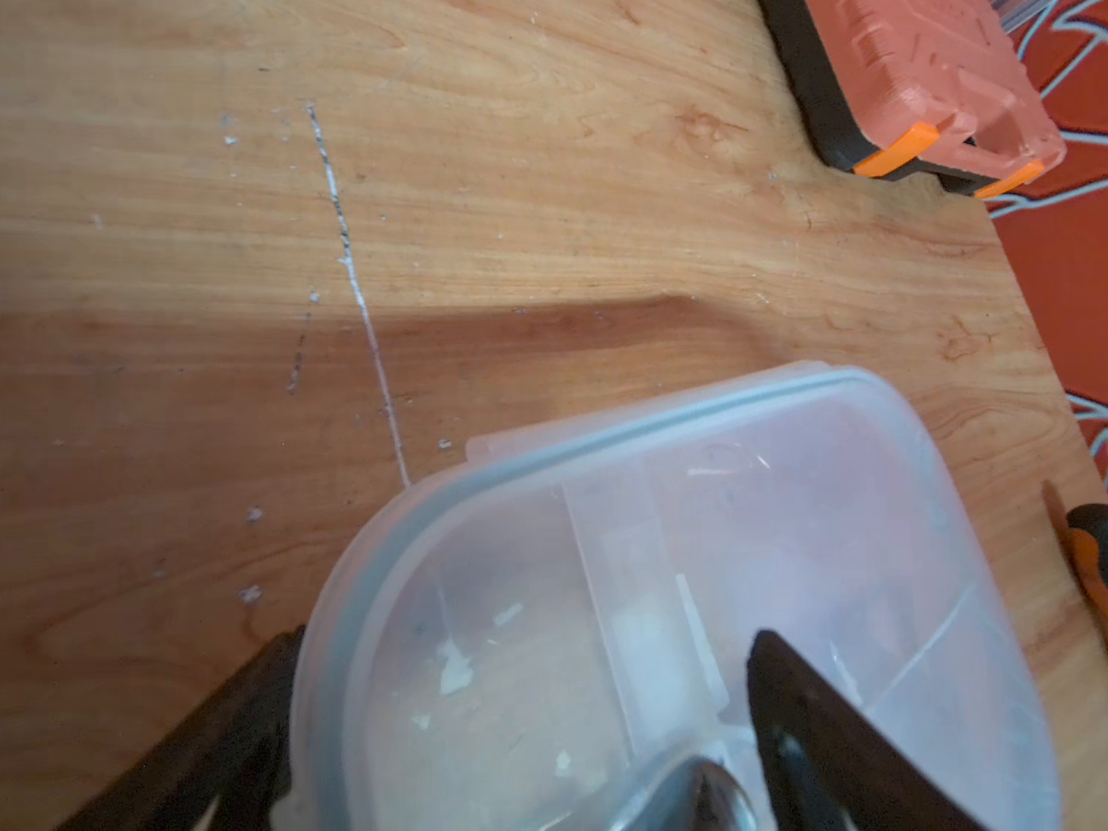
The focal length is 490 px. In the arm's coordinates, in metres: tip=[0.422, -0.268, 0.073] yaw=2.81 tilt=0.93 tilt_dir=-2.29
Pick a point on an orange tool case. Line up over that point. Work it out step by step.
Orange tool case: pixel (916, 93)
Where the gripper would land: (439, 634)
Error right in the image ~ 0.244 m
Error up in the image ~ 0.255 m
Image right, in the arm's axes = (cos(yaw), sin(yaw)) = (cos(2.81), sin(2.81)) = (-0.946, 0.326)
Image up, in the arm's axes = (-sin(yaw), cos(yaw)) = (-0.326, -0.946)
Move = error right * image right + error up * image up = 0.244 * (-0.946, 0.326) + 0.255 * (-0.326, -0.946) = (-0.314, -0.162) m
New position = tip + move = (0.422, -0.268) + (-0.314, -0.162) = (0.108, -0.430) m
Distance to move = sqrt((-0.314)**2 + (-0.162)**2) = 0.353 m
Lined up already (within 0.02 m)? 0.353 >= 0.02, so no
